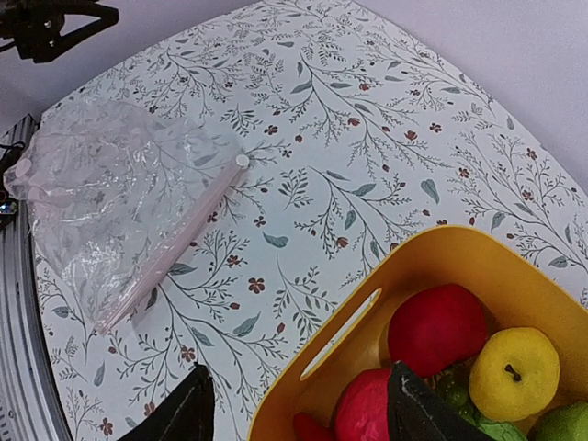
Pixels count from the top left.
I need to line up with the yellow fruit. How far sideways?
Right by 0.15 metres.
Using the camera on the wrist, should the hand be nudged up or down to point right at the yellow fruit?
Down.
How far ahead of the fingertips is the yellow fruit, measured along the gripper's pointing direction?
0.04 metres.
